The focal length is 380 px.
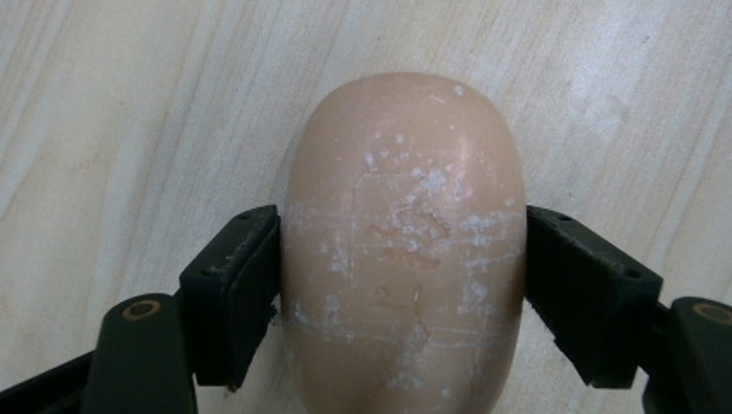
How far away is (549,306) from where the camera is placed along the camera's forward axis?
8.2 centimetres

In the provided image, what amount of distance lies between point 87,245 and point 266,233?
68 millimetres

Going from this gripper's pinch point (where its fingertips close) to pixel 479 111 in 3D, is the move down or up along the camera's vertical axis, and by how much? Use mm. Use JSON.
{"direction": "up", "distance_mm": 27}

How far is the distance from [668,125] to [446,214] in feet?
0.265

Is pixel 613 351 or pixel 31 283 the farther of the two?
pixel 31 283

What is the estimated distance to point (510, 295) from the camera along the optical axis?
0.249 feet

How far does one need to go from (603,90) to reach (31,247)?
0.172 meters

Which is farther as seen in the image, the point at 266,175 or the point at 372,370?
the point at 266,175

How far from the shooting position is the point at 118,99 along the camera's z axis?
108mm

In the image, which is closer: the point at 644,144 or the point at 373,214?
the point at 373,214

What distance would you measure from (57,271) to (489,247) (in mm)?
123

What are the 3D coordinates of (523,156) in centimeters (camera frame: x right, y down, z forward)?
(4.4, -1.4, 10.5)

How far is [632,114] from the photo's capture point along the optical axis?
4.08 inches

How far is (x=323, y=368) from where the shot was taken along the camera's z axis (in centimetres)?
7.3

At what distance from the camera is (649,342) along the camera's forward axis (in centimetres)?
6.4

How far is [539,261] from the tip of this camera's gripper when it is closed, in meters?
0.042

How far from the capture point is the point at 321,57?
0.346 ft

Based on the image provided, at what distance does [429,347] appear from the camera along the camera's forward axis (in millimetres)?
70

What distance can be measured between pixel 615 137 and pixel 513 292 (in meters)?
0.061

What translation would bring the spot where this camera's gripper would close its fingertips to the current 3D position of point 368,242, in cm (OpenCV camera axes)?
(-0.9, -0.1, -4.3)

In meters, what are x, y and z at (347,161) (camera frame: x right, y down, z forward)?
(-0.004, -0.009, 0.073)

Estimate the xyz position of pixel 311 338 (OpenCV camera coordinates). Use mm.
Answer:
(-11, 26, 74)

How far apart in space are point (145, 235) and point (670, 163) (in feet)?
0.498

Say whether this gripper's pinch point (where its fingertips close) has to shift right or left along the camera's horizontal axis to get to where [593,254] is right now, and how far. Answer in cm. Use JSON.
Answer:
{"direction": "right", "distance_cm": 3.3}

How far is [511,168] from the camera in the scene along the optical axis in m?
0.078
